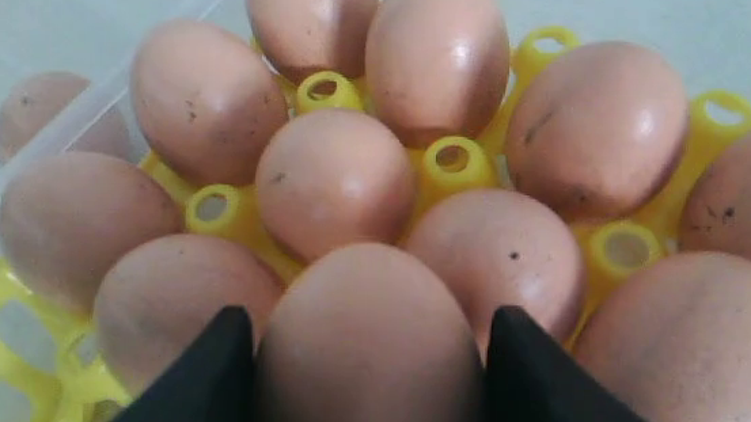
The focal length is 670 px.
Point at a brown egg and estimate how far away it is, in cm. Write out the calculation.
Location: (370, 387)
Edge pixels: (255, 386), (482, 386)
Size in the image = 482 − 255 = 227 px
Physical size ≈ 3.5 cm
Distance = focal length × physical size ÷ size in the image = 670 × 3.5 ÷ 227 = 10.3 cm
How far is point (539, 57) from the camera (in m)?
0.191
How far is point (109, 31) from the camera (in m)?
0.306
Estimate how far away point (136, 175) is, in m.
0.185
